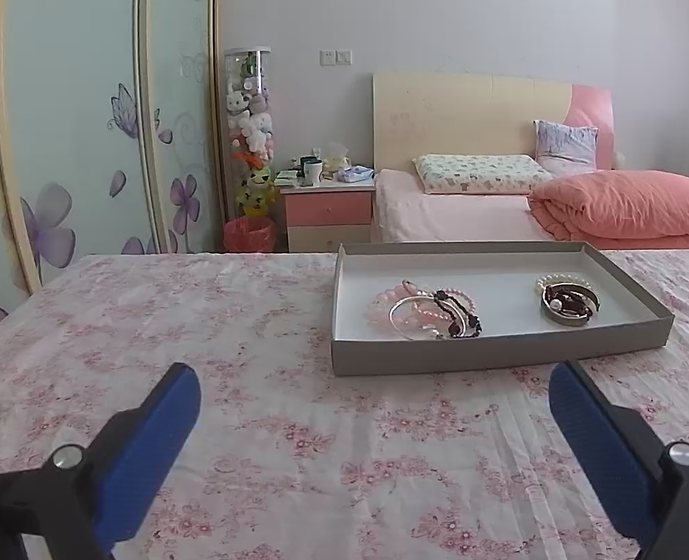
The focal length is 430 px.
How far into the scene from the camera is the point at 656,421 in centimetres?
24.7

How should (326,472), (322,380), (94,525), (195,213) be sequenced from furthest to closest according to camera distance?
(195,213)
(322,380)
(326,472)
(94,525)

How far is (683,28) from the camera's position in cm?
180.9

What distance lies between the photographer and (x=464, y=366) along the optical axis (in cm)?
32.9

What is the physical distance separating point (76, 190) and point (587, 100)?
2.56m

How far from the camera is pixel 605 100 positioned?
6.678ft

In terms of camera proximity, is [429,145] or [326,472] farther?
[429,145]

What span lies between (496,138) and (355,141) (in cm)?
79.1

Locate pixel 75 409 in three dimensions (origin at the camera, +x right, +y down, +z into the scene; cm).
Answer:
(-22.2, 10.9, 28.7)

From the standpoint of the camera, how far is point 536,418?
27.5 cm

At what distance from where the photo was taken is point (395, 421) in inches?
11.36

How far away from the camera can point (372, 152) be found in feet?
7.50

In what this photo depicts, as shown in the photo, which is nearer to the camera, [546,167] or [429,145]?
[546,167]

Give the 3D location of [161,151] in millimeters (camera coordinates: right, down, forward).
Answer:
(-749, -505, 1553)

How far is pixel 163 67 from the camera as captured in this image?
1.48m

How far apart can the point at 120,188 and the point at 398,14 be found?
65.87 inches

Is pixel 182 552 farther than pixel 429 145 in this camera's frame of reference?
No

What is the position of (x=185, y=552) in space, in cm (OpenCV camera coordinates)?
(-9.1, 15.3, 18.9)

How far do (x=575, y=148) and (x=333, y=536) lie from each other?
2.39 m

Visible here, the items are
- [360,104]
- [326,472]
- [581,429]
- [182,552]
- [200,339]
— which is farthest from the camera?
[360,104]

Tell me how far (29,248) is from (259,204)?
1476mm

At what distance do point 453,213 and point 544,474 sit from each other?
149.9 cm

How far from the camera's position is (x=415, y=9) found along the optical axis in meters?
1.94
